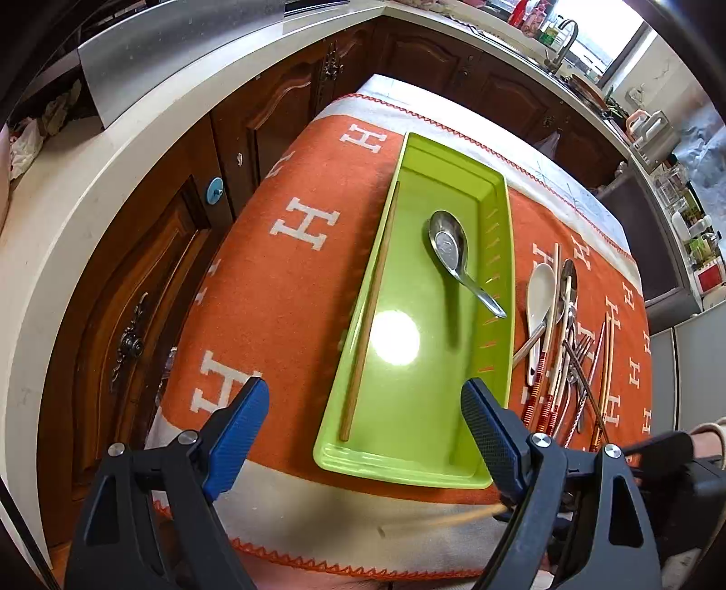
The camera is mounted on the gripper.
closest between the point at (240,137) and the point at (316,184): the point at (316,184)
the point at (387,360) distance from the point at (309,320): 0.06 m
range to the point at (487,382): 0.19 m
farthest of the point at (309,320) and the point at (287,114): the point at (287,114)
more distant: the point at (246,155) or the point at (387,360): the point at (246,155)
